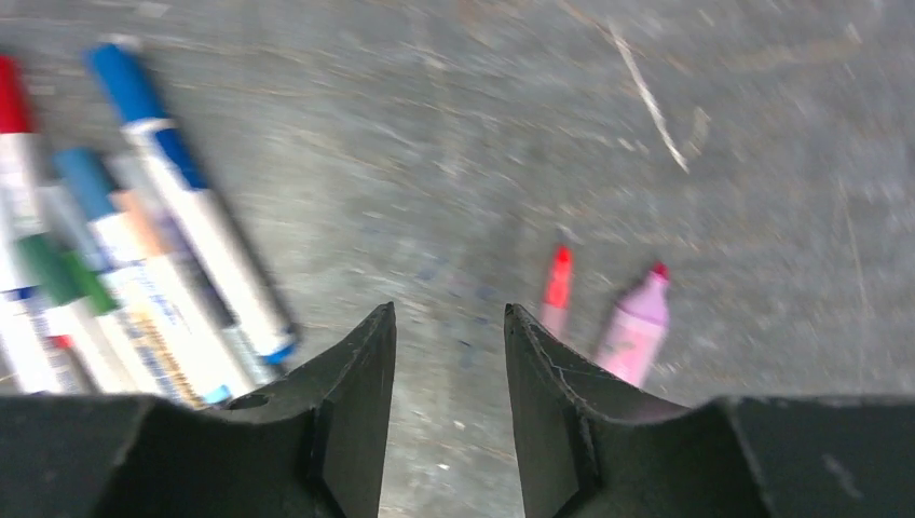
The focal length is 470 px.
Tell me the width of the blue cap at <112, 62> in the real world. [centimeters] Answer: Roughly 1.6 centimeters
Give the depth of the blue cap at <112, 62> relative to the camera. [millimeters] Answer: Roughly 180 millimeters
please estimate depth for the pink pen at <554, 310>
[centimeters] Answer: Roughly 21.5 centimeters
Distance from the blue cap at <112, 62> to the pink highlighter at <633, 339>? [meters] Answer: Roughly 0.243 meters
